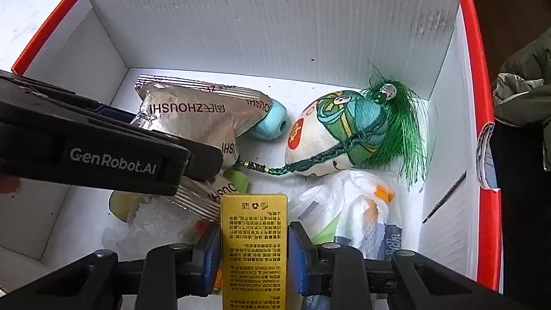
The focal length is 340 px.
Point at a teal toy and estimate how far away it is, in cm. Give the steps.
Position in the image: (268, 120)
Edge pixels: (260, 139), (284, 107)
Apparent span = sqrt((284 - 260)^2 + (139 - 107)^2) = 40 px
Physical span ≈ 2.9 cm
Distance from the camera = focal length * physical span / apparent span = 340 * 2.9 / 40 = 24.6 cm
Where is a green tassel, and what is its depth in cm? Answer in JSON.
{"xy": [347, 132], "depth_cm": 17.2}
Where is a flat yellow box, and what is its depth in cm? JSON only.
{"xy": [254, 254], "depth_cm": 13.3}
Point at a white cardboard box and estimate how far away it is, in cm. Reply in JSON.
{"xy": [270, 22], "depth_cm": 22.2}
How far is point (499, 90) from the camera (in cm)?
57.9
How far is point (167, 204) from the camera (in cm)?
20.6
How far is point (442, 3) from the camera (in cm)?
16.2
